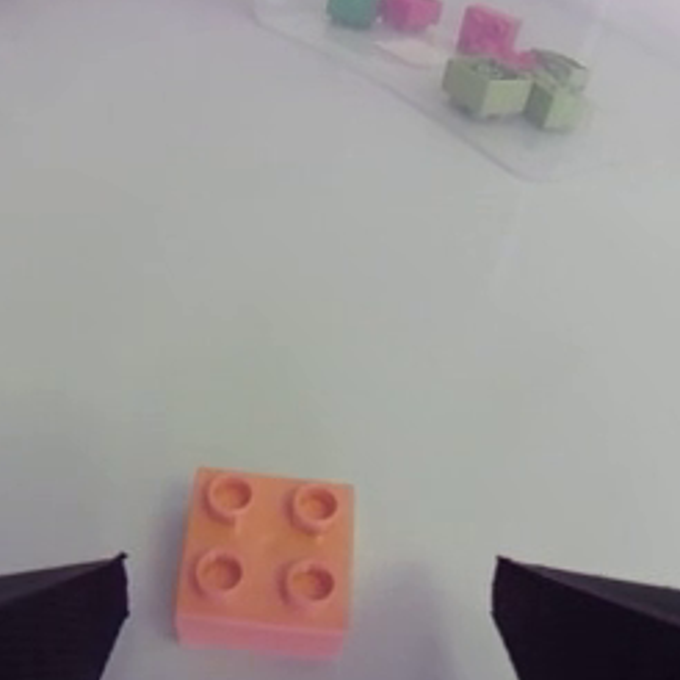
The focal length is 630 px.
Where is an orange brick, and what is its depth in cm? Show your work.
Location: (263, 562)
Opposite edges: (179, 553), (352, 573)
Size in the image = sqrt((352 - 179)^2 + (573 - 553)^2) = 174 px
True size ≈ 3.2 cm
Distance from the camera = focal length * true size / size in the image = 630 * 3.2 / 174 = 11.6 cm
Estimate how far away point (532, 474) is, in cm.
15.6
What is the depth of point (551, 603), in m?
0.084
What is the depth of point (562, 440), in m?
0.165
